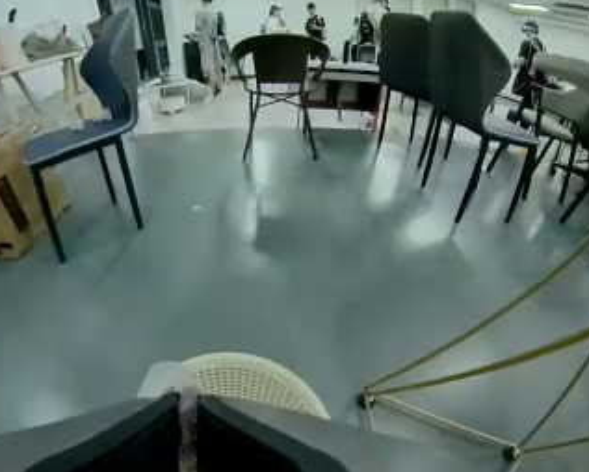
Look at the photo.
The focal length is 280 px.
### How far would I have to move to get from the spot at (266,225) to the spot at (216,93) in a straight line?
A) 757 cm
B) 469 cm
C) 291 cm
D) 180 cm
B

### How far would I have to move to get from the spot at (65,205) to the can seen at (244,383) in a straight line?
A) 137 cm
B) 281 cm
A

### How far would I have to move to get from the spot at (123,342) to the spot at (255,285) in a straight line?
A) 45 cm
B) 85 cm
A

### How far would I have to move to get from the spot at (194,168) to the spot at (368,71) in a straight line?
A) 76 cm
B) 152 cm
B

### I'm trying to figure out if the can seen at (244,383) or the spot at (255,285) is closer to the camera. Which?
A) the spot at (255,285)
B) the can seen at (244,383)
B

### What's the camera's distance to the spot at (266,225)?
A) 117 cm
B) 165 cm
A

### Could you check if the spot at (65,205) is closer to the camera than 200 cm?
A) Yes
B) No
A

